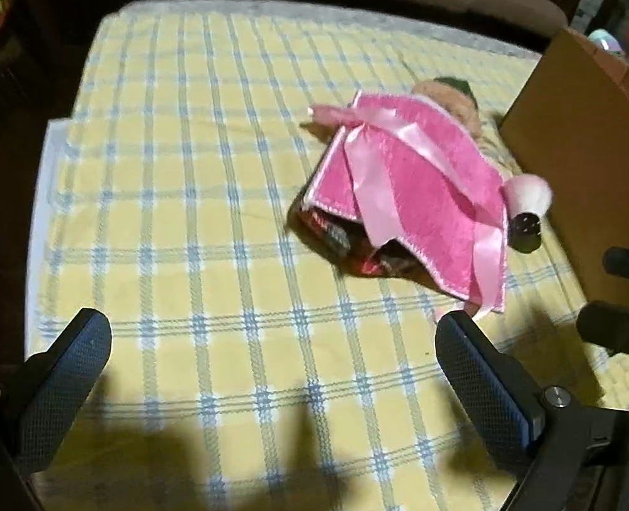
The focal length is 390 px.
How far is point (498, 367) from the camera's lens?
8.6 cm

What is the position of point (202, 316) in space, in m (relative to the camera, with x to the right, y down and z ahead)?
(-0.062, 0.036, 0.212)

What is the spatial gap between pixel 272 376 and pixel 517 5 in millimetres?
1436

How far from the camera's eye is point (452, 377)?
0.104 metres

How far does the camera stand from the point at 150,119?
0.275 metres

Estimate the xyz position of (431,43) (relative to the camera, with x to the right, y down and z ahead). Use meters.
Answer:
(0.178, -0.299, 0.486)

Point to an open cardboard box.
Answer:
[609, 180]

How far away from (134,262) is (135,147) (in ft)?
0.321

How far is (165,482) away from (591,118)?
0.415 meters

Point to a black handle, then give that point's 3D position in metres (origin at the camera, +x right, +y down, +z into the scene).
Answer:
(527, 215), at (0.185, -0.028, 0.299)

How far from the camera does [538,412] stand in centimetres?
7.0

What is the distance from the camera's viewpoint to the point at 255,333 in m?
0.215

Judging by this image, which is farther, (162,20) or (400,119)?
(162,20)

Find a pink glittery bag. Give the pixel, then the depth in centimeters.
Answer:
[414,199], 25.4 centimeters

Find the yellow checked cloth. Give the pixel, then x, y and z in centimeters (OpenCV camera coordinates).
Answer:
(213,187), at (-6.9, -4.6, 25.8)

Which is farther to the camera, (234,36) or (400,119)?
(234,36)

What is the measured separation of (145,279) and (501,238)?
273 mm

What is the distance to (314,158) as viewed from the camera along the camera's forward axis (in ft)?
0.974

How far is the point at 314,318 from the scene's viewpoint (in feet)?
0.755

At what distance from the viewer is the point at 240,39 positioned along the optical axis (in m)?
0.365

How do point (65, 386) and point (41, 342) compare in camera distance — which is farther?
point (41, 342)
